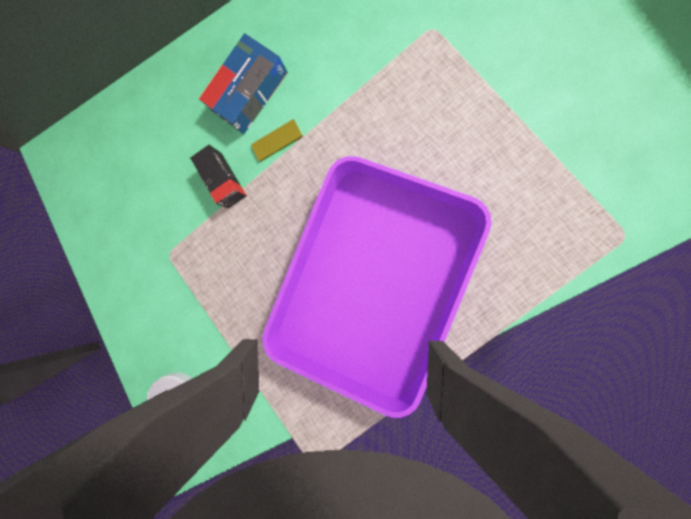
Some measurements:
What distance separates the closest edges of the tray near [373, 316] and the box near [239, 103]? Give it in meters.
0.188
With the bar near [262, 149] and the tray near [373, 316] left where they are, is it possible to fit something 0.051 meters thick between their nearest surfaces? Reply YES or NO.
YES
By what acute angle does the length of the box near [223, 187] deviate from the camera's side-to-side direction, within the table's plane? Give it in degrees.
58
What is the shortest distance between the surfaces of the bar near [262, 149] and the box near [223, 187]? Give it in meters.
0.050
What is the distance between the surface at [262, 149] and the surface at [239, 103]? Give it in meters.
0.078
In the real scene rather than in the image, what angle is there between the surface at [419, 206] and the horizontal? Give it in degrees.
0
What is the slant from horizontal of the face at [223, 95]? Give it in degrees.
0
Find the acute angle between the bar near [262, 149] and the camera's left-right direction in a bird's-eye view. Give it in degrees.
28
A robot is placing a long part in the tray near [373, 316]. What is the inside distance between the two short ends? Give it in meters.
0.316
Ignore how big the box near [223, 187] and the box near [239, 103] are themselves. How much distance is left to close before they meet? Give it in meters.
0.049
